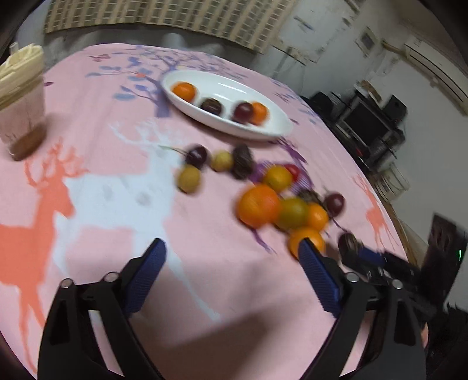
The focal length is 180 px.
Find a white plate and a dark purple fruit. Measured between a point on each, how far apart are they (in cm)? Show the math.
White plate: pixel (228, 91), depth ≈ 37.2 cm
Dark purple fruit: pixel (242, 114), depth ≈ 26.5 cm
Difference across the image ≈ 11.4 cm
Depth difference = 37.2 - 26.5 = 10.7 cm
Distance = √(difference across the image² + depth difference²) = √(11.4² + 10.7²) = 15.6 cm
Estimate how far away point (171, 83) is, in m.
0.274
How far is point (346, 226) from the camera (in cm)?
25.6
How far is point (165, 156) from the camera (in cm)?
18.9
